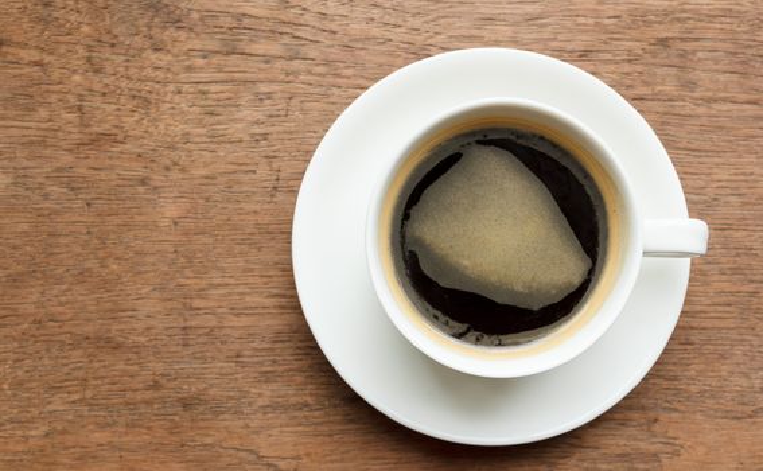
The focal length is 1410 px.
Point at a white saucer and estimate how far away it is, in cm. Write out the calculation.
Location: (357, 299)
Endpoints: (400, 70), (545, 436)
Apparent size = sqrt((545 - 400)^2 + (436 - 70)^2) = 394 px
Real size ≈ 14.6 cm
Distance from the camera = focal length * real size / apparent size = 1410 * 14.6 / 394 = 52.2 cm
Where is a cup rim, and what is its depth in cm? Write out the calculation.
Location: (555, 350)
Endpoints: (377, 296), (635, 213)
Apparent size = sqrt((635 - 377)^2 + (296 - 213)^2) = 271 px
Real size ≈ 9.6 cm
Distance from the camera = focal length * real size / apparent size = 1410 * 9.6 / 271 = 49.9 cm
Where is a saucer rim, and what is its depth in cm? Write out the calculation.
Location: (423, 427)
Endpoints: (372, 85), (582, 424)
Apparent size = sqrt((582 - 372)^2 + (424 - 85)^2) = 399 px
Real size ≈ 14.7 cm
Distance from the camera = focal length * real size / apparent size = 1410 * 14.7 / 399 = 51.9 cm
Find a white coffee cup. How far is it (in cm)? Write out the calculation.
Location: (595, 300)
Endpoints: (369, 260), (705, 225)
Apparent size = sqrt((705 - 369)^2 + (260 - 225)^2) = 338 px
Real size ≈ 12.1 cm
Distance from the camera = focal length * real size / apparent size = 1410 * 12.1 / 338 = 50.5 cm
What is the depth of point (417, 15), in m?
0.555
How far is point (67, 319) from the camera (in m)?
0.558
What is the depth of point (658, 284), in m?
0.517
